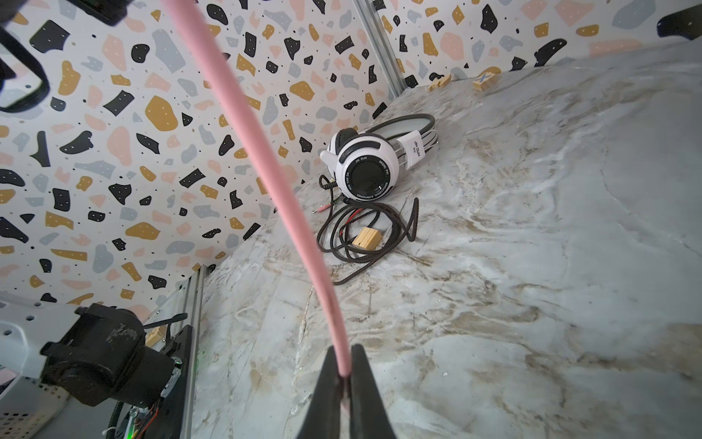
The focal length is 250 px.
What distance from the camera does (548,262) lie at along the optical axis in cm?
20.5

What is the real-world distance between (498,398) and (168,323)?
46.9 cm

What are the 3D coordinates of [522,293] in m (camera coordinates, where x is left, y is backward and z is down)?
(-0.144, -0.201, 0.058)

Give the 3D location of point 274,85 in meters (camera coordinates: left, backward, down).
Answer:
(0.178, -0.613, -0.307)

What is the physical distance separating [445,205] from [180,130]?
23.07 inches

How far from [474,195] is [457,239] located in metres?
0.064

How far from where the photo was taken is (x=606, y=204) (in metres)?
0.211

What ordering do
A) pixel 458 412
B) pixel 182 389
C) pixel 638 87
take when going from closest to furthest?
pixel 458 412 < pixel 638 87 < pixel 182 389

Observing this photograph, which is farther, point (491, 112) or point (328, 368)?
point (491, 112)

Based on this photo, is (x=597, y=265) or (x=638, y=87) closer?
(x=597, y=265)

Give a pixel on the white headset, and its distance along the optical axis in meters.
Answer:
(364, 168), 0.355 meters

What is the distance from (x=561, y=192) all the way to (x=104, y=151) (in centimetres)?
77.3

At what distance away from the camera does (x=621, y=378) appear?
144mm

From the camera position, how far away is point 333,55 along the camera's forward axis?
650 millimetres

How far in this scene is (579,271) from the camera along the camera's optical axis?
190 mm

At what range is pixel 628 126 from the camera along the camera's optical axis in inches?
9.74

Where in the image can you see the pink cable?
[265, 152]

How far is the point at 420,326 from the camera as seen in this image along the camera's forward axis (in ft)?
0.752

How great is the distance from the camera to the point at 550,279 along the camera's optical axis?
0.197 metres
